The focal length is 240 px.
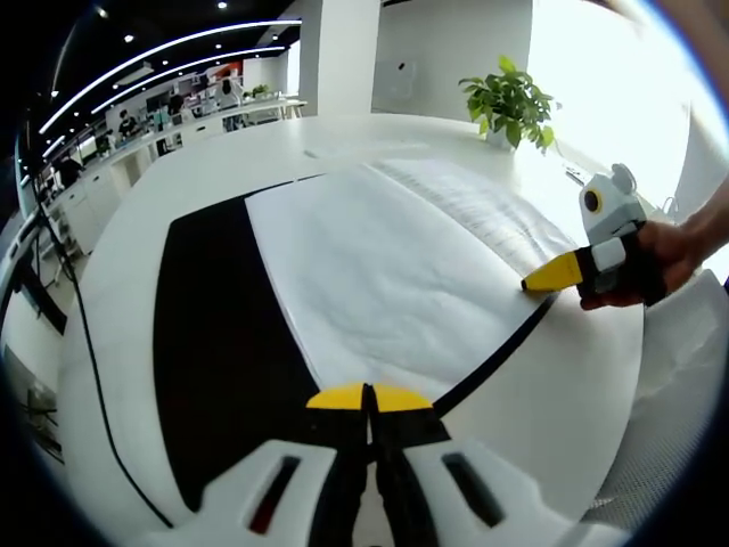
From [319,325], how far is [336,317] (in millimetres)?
13

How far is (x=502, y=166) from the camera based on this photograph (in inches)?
19.08

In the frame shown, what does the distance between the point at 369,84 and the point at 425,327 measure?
125.18 inches

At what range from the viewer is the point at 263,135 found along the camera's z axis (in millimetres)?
583

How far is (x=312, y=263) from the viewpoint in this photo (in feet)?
0.621

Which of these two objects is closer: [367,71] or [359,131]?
[359,131]

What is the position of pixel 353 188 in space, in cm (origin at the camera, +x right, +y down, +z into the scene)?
(-1.7, -10.6, 28.5)

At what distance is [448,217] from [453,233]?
28mm

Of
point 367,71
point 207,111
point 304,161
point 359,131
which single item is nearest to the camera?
point 304,161

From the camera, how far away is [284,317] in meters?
0.152

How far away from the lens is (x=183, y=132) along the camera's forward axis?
4.394 feet

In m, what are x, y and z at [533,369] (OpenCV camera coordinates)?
(0.118, 0.068, 0.130)

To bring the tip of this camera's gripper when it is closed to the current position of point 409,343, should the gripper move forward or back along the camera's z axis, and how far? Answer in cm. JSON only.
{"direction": "forward", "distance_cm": 2.6}

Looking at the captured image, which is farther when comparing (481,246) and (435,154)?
(435,154)

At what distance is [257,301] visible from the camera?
0.160m

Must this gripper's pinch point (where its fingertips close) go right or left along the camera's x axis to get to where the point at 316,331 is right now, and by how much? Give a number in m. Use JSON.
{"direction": "left", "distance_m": 0.036}

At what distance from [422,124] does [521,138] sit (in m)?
0.398

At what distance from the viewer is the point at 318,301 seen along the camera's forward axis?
6.42 inches

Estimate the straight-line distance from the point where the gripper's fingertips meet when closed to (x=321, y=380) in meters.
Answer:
0.030

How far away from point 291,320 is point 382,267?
81 mm

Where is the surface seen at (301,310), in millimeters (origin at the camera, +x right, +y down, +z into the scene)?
(-45, 25, 157)

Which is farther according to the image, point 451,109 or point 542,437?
point 451,109

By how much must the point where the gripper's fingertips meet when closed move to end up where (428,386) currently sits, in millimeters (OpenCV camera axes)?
(31, 6, 7)

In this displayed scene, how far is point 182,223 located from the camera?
233mm

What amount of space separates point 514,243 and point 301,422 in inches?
9.74

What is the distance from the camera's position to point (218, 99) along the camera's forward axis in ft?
8.994

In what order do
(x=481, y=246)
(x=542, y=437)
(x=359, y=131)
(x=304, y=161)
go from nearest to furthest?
(x=542, y=437) < (x=481, y=246) < (x=304, y=161) < (x=359, y=131)
